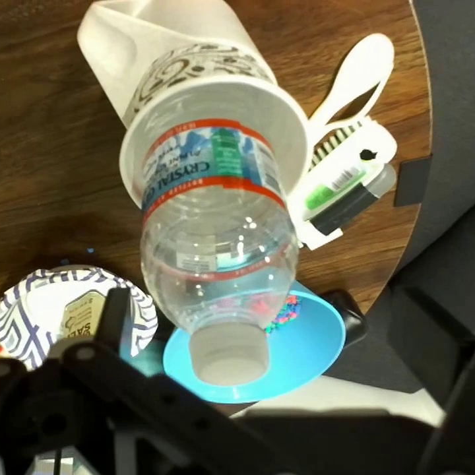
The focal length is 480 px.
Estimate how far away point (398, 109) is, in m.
0.384
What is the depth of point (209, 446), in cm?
7.8
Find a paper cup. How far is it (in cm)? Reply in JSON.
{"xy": [51, 305], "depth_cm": 47.6}
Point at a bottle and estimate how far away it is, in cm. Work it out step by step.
Location: (218, 243)
Endpoints: (141, 241), (294, 231)
Apparent size = sqrt((294 - 141)^2 + (241 - 231)^2) = 153 px
Real size: about 5.8 cm
Depth = focal length * real size / apparent size = 480 * 5.8 / 153 = 18.2 cm
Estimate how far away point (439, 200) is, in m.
1.394
